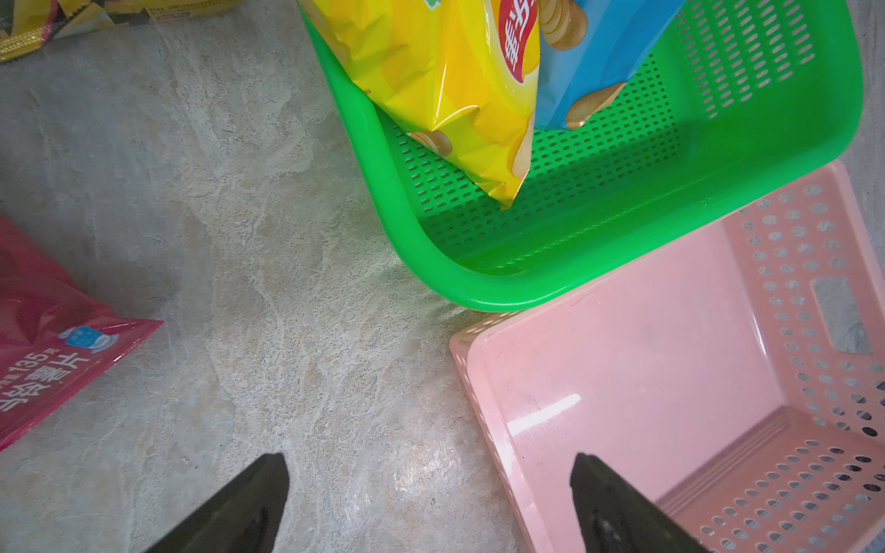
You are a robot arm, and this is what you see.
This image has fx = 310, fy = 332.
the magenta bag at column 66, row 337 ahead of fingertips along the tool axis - 5.9cm
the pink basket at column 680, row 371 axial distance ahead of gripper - 16.3cm
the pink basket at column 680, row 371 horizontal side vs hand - right
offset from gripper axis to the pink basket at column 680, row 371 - right by 23.4cm and down by 11.0cm
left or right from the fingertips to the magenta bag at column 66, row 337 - left
